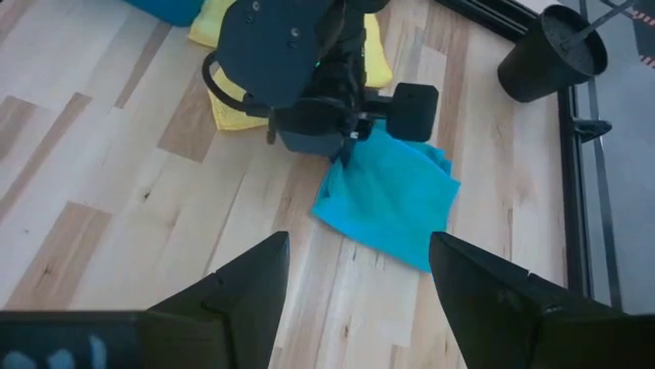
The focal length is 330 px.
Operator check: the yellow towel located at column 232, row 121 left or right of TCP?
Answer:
Left, as far as I can tell.
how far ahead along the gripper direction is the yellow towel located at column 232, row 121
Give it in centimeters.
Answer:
The yellow towel located at column 232, row 121: 26.3 centimeters.
